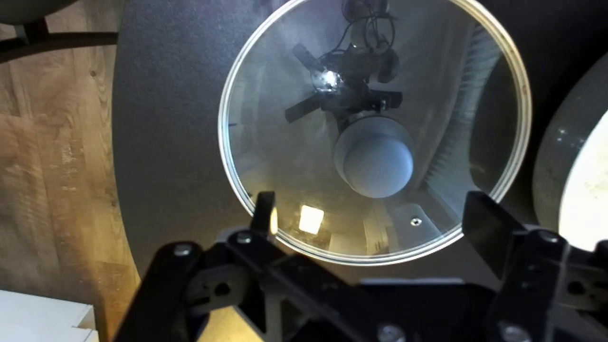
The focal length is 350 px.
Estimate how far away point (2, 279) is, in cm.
148.8
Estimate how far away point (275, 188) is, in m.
0.34
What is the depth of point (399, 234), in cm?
35.9
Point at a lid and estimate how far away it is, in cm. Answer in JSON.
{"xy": [353, 126], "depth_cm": 27.1}
